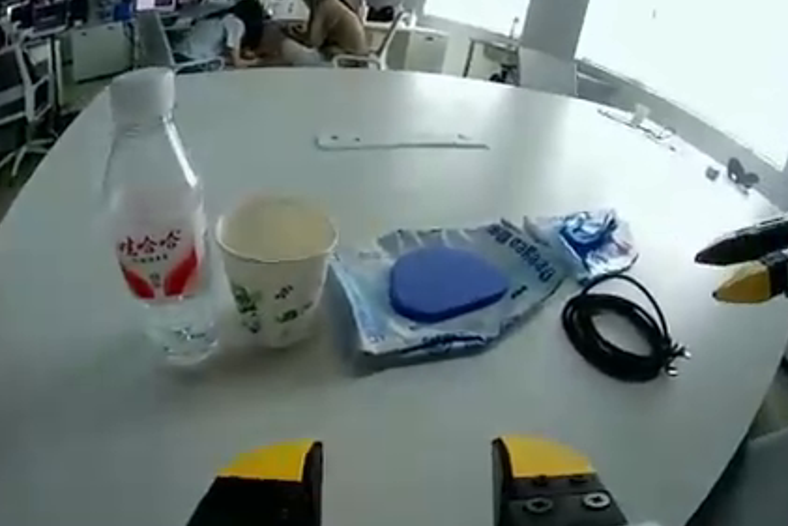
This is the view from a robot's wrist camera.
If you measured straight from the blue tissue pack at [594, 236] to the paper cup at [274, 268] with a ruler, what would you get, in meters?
roughly 0.359 m
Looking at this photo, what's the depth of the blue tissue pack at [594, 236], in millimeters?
roughly 417 mm
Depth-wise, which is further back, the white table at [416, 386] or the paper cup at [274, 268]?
the white table
